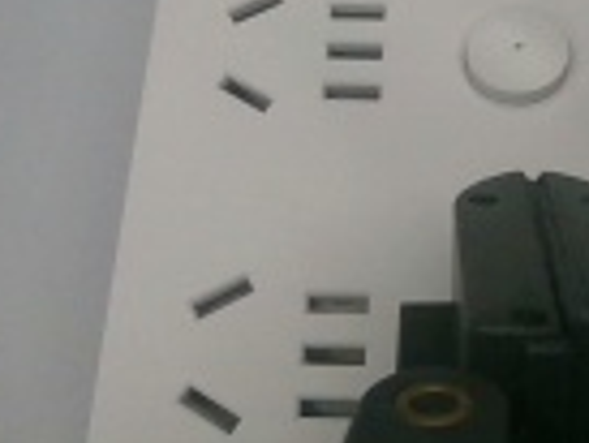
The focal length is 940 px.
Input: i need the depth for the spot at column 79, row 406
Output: 14.7 centimetres.
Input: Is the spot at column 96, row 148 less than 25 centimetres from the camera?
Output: Yes.
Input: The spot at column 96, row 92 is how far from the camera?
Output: 16.7 centimetres.
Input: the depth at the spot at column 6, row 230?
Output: 15.9 centimetres.
